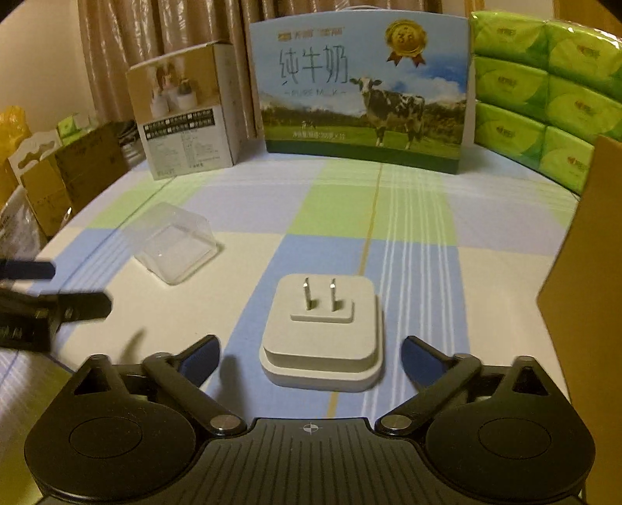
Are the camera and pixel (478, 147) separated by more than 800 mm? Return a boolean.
false
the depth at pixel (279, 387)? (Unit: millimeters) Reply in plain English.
It's 144 mm away.
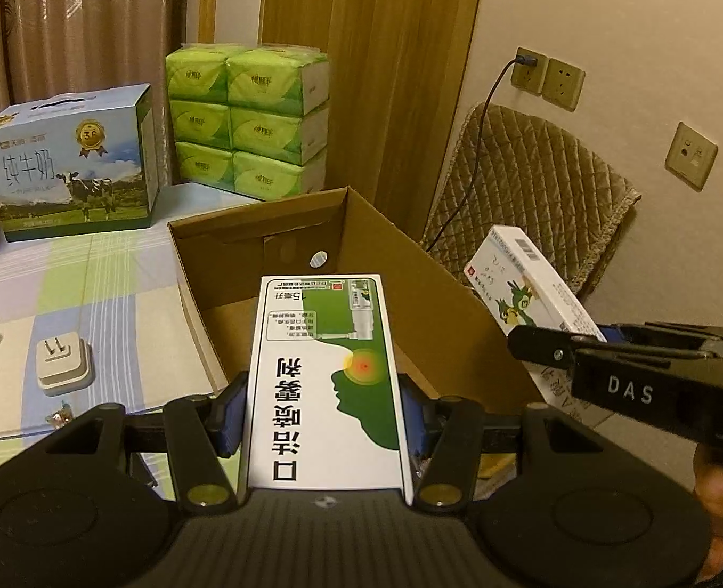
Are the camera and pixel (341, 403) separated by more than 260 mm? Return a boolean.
false
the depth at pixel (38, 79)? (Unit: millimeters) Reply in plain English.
It's 836 mm away.
